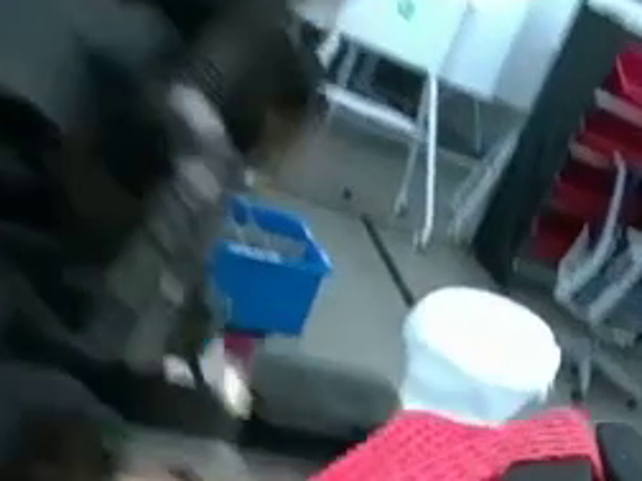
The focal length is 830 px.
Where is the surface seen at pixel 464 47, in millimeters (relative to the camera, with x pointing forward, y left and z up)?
(4399, -772, 1026)

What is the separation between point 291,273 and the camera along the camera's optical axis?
207.6 cm

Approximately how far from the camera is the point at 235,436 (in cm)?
17.7

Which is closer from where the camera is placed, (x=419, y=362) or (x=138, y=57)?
(x=138, y=57)

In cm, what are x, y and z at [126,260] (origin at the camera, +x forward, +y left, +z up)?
(18.5, 3.9, -0.5)

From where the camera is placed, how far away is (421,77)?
15.088 feet

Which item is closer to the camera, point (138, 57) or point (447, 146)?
point (138, 57)

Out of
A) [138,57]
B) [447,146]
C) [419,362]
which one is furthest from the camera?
[447,146]

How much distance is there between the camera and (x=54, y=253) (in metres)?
0.182

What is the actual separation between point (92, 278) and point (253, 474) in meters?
0.052

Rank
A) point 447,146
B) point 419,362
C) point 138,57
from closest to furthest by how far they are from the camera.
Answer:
point 138,57
point 419,362
point 447,146

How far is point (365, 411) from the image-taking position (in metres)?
0.165

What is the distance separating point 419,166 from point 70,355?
4608 millimetres

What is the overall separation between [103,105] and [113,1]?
0.073 ft

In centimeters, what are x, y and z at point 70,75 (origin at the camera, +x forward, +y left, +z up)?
(15.7, 4.1, 2.8)

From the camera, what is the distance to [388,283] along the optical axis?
3771 millimetres

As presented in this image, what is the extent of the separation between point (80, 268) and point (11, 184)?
0.020 metres

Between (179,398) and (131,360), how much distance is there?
0.017m

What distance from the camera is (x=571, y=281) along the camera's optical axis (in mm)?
3608

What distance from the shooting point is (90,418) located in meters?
0.159

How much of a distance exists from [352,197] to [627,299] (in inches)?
66.85

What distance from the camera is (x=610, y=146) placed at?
4.147 metres

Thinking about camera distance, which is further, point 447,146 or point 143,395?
point 447,146
